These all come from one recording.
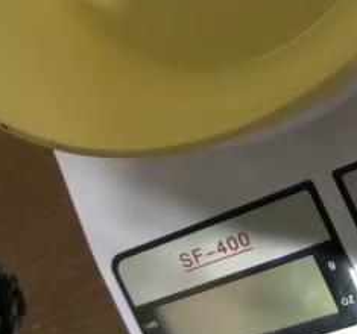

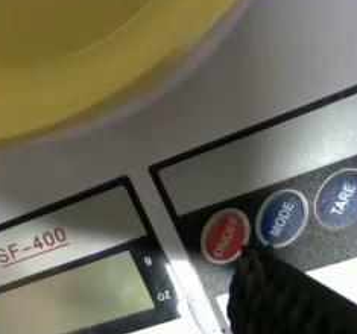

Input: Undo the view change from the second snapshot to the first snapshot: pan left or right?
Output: right
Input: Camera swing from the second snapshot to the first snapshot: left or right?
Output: left
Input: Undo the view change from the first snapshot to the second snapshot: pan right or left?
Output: left
